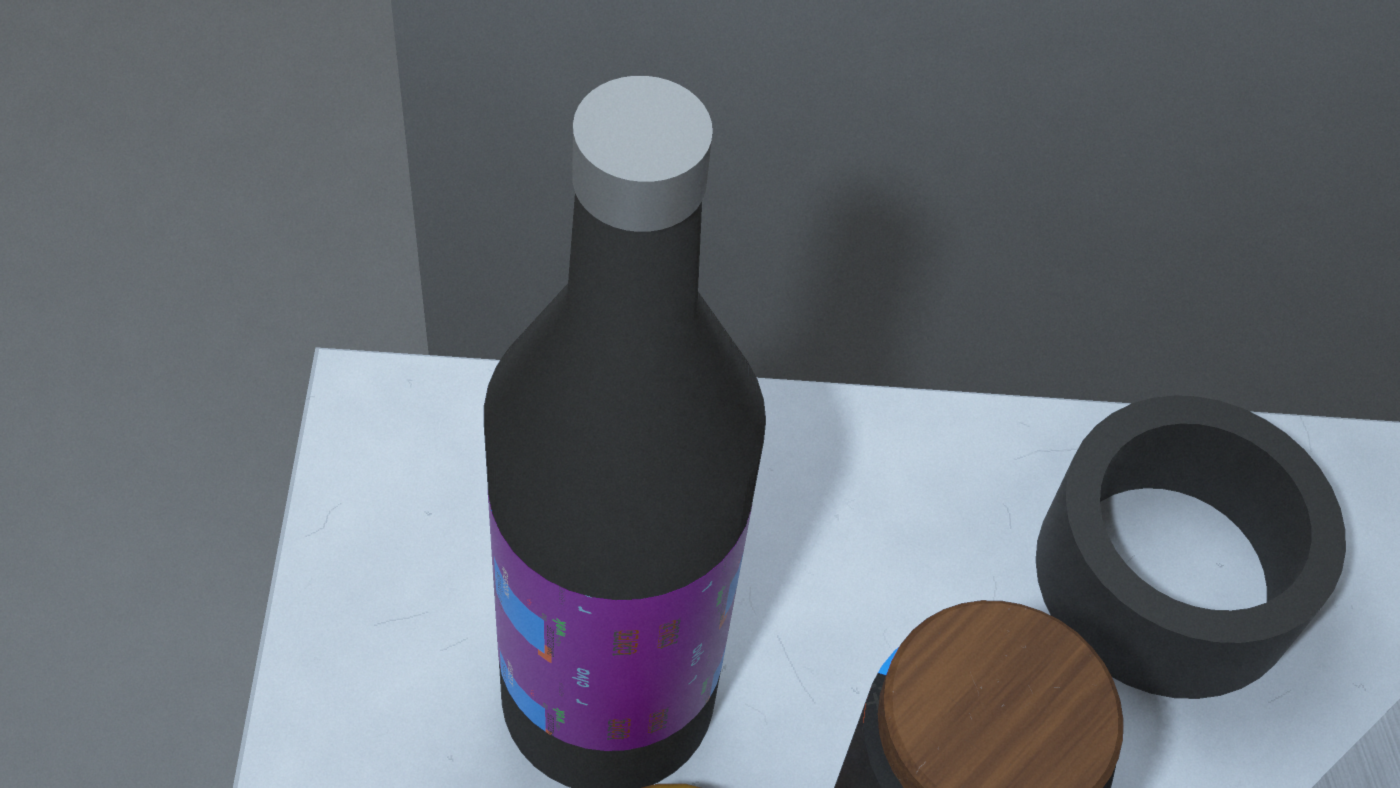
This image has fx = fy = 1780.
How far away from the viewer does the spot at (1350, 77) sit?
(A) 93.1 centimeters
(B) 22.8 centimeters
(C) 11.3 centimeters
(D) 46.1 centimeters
(A)
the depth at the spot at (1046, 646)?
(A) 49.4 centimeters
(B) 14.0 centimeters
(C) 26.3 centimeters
(A)
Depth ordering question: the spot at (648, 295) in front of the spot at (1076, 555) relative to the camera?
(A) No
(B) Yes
(B)
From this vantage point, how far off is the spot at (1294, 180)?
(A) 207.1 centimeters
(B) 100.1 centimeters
(B)
